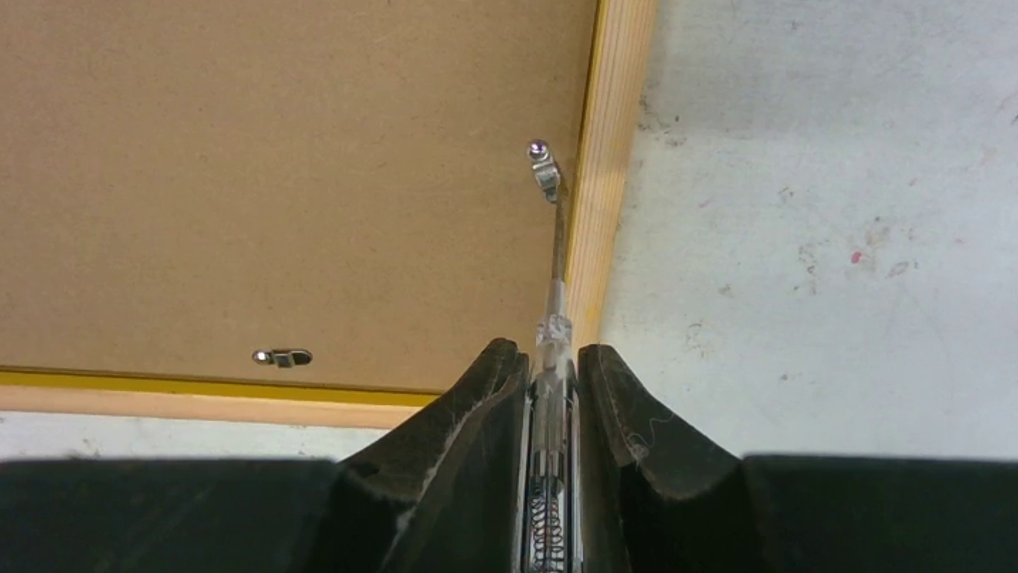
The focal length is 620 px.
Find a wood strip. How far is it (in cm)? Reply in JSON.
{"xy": [606, 158], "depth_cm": 20.3}
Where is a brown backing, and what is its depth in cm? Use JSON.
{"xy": [259, 103], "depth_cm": 19.6}
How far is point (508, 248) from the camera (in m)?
0.230
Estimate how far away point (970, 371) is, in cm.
28.4
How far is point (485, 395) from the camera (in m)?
0.101
